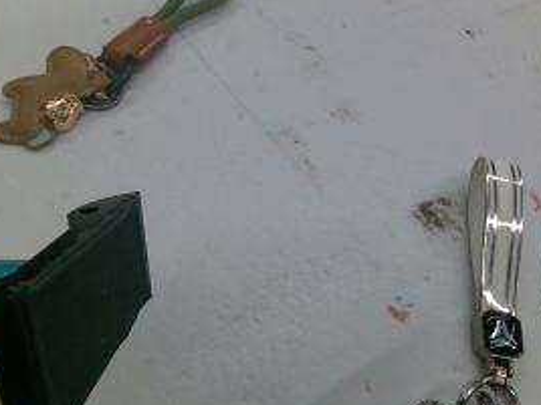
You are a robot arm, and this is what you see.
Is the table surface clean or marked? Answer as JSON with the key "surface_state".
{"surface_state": "marked"}
Are the camera and the surface at (x=114, y=208) more than 4 centimeters apart?
yes
How far is the surface at (x=281, y=73) from where the picture was taken?
24.3 centimeters
distance from camera to the metal strap at (x=493, y=240)?
17.4 centimeters
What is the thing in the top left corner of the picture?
It is a brown animal-shaped charm on a keyring with a green cord.
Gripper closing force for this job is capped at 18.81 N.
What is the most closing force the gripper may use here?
The gripper may use at most 18.81 N of closing force.
Which one's nearer, the surface at (x=63, y=391) or the surface at (x=348, y=222)?
the surface at (x=63, y=391)
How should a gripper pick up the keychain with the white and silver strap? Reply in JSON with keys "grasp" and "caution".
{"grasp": "close gently on the sides of the strap loop", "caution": "avoid scratching the dark gem-like piece or snagging the metal ring"}
